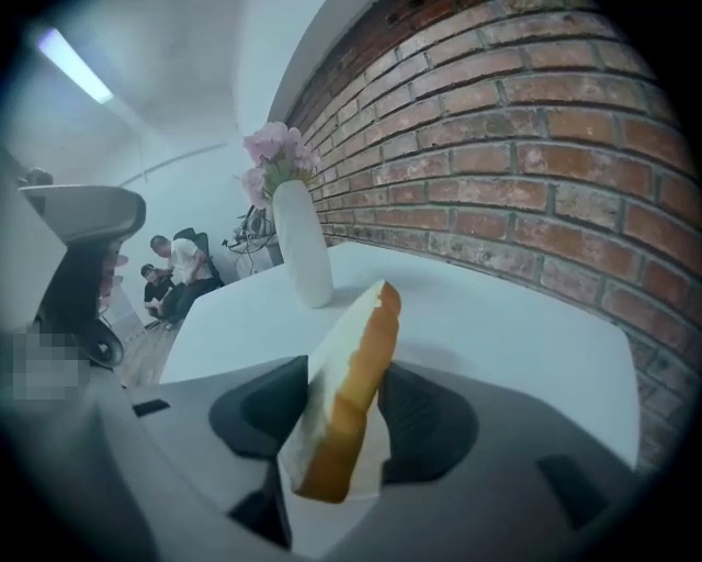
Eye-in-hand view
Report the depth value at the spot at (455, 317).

about 20.9 centimeters

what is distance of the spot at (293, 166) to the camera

about 19.5 centimeters

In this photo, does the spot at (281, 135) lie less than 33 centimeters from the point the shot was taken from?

yes

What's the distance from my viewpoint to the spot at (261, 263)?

about 224.0 centimeters

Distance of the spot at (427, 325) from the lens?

about 21.0 centimeters

